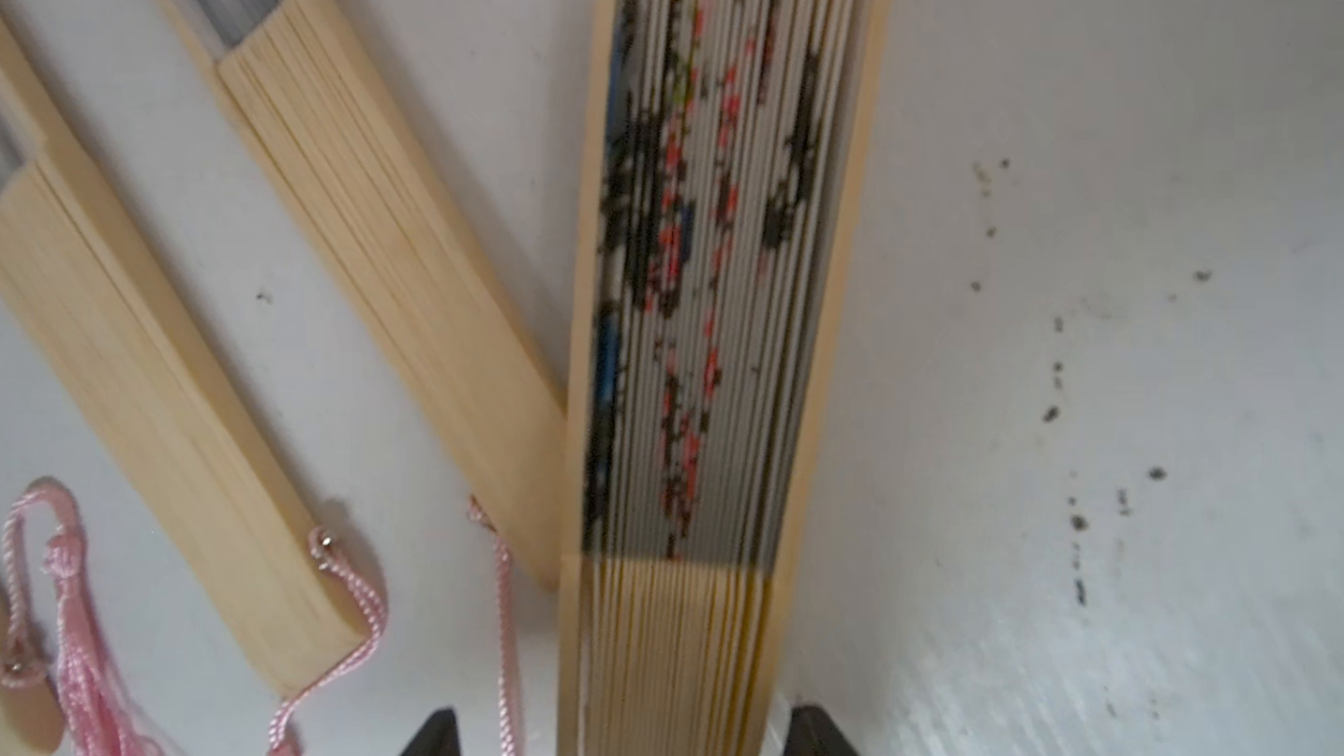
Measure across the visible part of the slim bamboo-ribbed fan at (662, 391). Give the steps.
Real size ~ 3.8 cm
Edges: (570, 381), (821, 410)
Apparent size = sqrt((821 - 570)**2 + (410 - 381)**2) = 253 px
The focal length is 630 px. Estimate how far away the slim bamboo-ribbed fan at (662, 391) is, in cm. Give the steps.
Depth = focal length * real size / apparent size = 630 * 3.8 / 253 = 9.5 cm
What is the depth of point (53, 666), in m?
0.134
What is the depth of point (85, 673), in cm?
13.1
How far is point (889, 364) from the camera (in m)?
0.099
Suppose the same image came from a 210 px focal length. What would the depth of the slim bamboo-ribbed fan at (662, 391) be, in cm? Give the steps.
Depth = focal length * real size / apparent size = 210 * 3.8 / 253 = 3.2 cm
